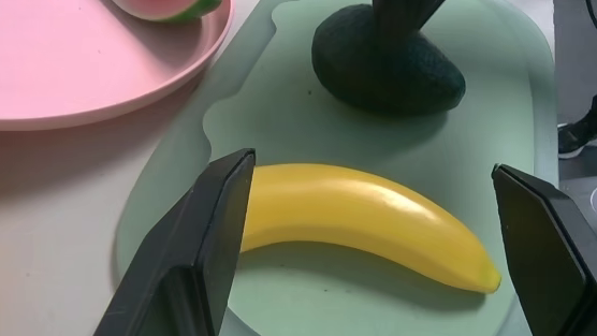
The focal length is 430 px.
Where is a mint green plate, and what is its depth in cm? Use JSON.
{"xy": [297, 292], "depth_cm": 19.1}
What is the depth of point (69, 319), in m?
0.17
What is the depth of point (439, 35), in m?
0.32
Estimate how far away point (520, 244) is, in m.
0.11
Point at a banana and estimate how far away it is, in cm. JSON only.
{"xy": [357, 209], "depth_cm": 18.7}
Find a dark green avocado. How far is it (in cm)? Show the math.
Pixel: (407, 78)
Edges: (315, 30), (452, 107)
Span in the image = √((452 − 315)² + (107 − 30)²) = 157 px
Physical span ≈ 9.3 cm
Depth = focal length × physical span ÷ span in the image = 430 × 9.3 ÷ 157 = 25.5 cm
